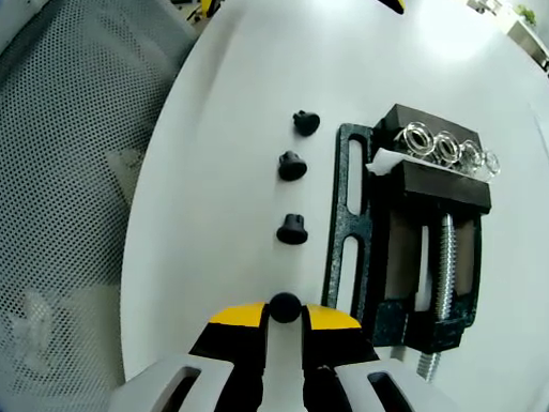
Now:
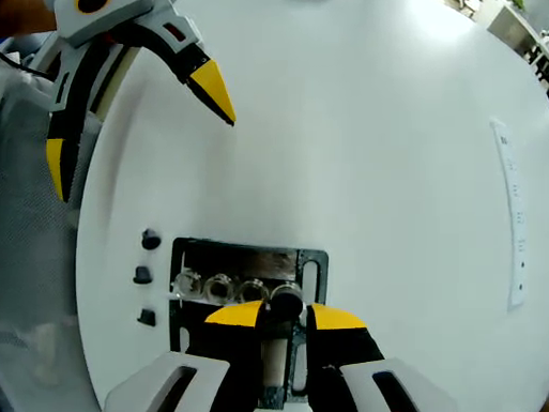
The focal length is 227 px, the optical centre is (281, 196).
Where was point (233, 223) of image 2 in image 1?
hidden
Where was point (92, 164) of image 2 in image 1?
[191, 59]
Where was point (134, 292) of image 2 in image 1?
[265, 196]
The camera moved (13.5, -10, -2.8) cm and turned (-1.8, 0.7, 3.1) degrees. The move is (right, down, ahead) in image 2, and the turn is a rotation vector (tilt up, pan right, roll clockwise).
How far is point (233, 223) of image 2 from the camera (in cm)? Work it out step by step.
Match in image 1: hidden, so can't triangulate
Depth by eye ~ 19.6 cm
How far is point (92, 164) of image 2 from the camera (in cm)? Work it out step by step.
Match in image 1: (191, 59)
Lens distortion: too large to triangulate
Depth by eye ~ 21.0 cm
